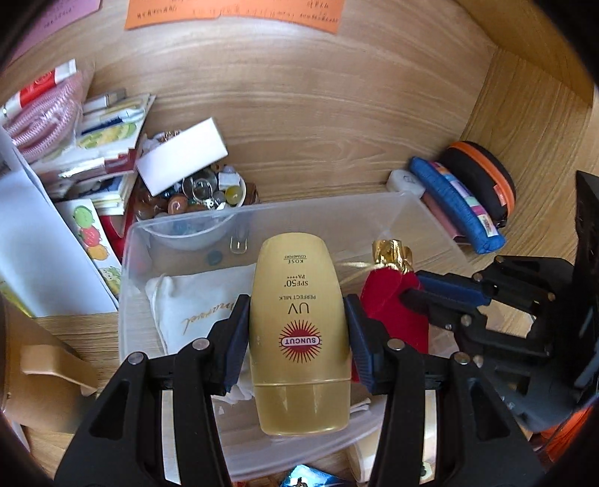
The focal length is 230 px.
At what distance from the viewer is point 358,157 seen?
1.008 ft

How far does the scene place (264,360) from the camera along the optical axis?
8.9 cm

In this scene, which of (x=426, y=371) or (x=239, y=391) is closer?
(x=426, y=371)

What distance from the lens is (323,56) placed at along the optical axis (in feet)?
0.60

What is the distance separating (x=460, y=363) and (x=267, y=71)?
0.26 m

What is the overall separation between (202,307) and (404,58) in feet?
1.13

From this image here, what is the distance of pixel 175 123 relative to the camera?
0.18 metres

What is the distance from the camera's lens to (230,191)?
197mm

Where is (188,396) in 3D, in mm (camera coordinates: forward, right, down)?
(50, -32, 45)

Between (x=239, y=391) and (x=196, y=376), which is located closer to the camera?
(x=196, y=376)

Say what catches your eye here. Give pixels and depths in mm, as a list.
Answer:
- gold sunscreen bottle [300, 337]: 92 mm

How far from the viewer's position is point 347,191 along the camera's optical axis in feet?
1.10

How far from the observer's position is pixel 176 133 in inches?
7.31

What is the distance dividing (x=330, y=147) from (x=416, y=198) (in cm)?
13.1

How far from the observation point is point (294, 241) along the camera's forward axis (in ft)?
0.40

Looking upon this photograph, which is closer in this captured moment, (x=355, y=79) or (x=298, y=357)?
(x=298, y=357)

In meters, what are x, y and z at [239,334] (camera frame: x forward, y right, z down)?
(0.088, -0.025, 0.038)

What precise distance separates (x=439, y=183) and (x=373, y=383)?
0.33 m
